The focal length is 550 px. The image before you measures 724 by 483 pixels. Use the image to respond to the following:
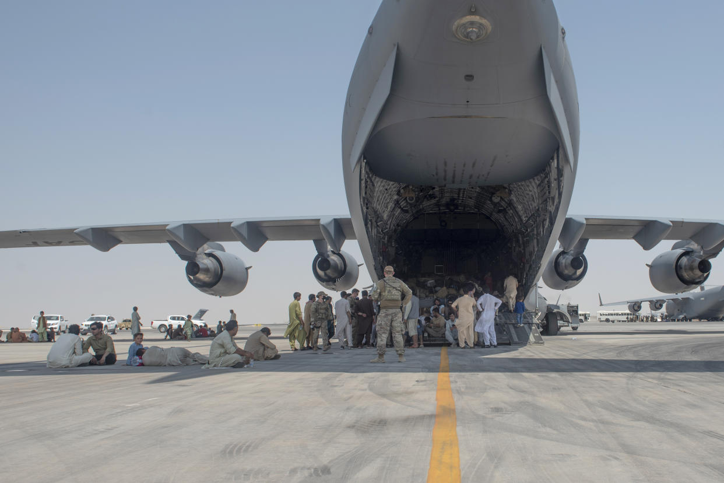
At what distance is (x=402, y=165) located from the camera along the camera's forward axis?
11812 mm

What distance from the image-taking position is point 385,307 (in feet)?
28.7

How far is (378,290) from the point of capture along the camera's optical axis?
874 cm

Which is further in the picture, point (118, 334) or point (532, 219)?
point (118, 334)

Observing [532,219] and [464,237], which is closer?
[532,219]

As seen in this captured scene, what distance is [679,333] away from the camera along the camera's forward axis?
21469 millimetres

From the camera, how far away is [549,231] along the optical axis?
37.2 feet

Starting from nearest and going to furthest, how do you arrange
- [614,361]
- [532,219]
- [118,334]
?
[614,361] → [532,219] → [118,334]

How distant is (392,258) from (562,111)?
8.12 metres

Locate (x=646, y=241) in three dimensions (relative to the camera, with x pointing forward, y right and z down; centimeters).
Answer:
(1609, 827, -1)

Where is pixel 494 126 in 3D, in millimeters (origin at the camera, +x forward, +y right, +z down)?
(9719, 2332, -2014)

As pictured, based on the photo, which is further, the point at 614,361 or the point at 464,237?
the point at 464,237

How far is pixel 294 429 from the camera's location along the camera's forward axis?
3598mm

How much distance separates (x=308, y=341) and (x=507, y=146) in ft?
20.8

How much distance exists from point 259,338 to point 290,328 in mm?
3387

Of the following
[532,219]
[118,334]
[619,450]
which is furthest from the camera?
[118,334]

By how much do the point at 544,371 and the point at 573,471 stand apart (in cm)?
445

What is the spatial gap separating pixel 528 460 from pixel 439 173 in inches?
389

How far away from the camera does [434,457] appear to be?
9.42 feet

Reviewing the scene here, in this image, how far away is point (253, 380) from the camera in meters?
6.48

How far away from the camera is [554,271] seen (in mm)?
18438

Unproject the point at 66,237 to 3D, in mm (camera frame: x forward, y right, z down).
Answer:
(18172, -9708, -144)

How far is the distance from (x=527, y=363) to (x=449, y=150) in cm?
471
